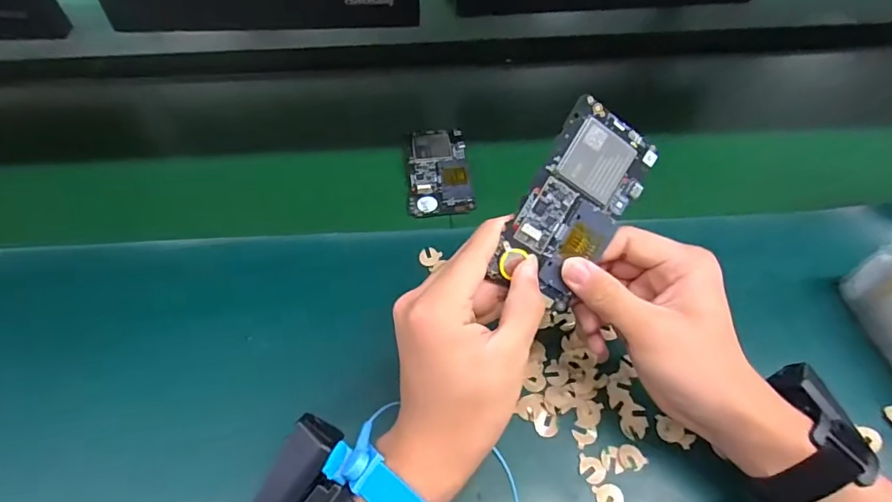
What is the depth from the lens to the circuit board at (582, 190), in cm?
30.2
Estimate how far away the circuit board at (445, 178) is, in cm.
51.4
